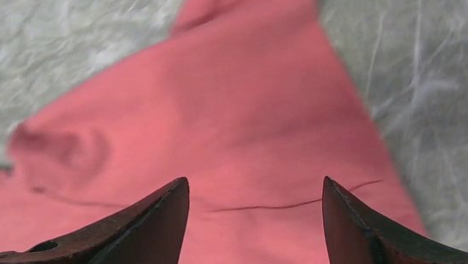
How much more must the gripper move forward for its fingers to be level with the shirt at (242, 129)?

5.0cm

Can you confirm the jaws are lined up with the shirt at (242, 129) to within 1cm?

no

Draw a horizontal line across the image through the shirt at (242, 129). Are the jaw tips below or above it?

below

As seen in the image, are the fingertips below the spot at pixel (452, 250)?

no

